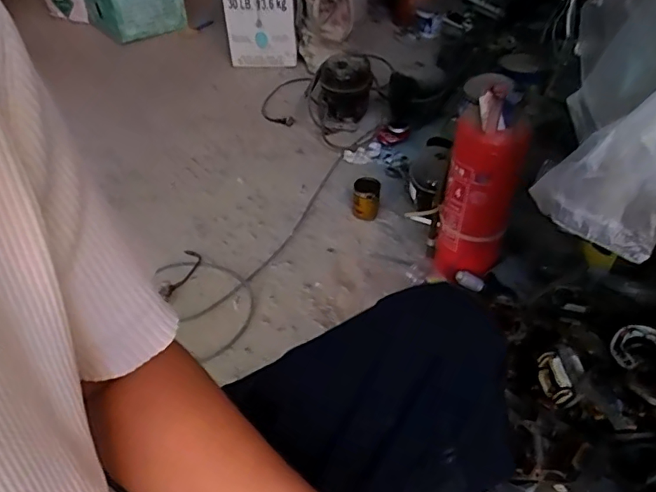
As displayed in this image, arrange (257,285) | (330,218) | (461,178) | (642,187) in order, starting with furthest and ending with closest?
(330,218)
(257,285)
(461,178)
(642,187)

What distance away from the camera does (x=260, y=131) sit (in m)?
1.643

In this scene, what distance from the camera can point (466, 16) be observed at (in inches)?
75.16

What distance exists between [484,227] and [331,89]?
0.769 m

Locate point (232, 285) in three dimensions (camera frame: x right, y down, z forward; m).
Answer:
(-0.205, 0.084, 1.091)

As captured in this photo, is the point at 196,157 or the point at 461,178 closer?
the point at 461,178

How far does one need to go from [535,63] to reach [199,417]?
4.781 feet

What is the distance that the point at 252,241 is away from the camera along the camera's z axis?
120.6 centimetres

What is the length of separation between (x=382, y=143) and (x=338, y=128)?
0.549 feet

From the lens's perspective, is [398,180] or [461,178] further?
[398,180]

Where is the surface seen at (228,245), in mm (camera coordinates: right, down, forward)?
(-233, -2, 1192)

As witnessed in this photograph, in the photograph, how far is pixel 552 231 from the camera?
1.162 meters

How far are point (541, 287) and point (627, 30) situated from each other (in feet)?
1.735

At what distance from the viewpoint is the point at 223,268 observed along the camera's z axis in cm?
113.6

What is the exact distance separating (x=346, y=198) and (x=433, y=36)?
3.860 feet

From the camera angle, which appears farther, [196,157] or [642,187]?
[196,157]

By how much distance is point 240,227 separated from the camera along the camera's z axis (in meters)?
1.237

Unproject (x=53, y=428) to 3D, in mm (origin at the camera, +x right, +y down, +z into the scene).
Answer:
(-118, 78, 218)

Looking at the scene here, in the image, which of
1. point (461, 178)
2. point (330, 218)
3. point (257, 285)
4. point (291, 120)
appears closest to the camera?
point (461, 178)

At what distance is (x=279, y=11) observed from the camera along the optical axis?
172.9cm

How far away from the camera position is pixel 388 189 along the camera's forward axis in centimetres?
142.7

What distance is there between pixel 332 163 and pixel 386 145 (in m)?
0.169

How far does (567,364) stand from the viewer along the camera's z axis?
0.763 meters
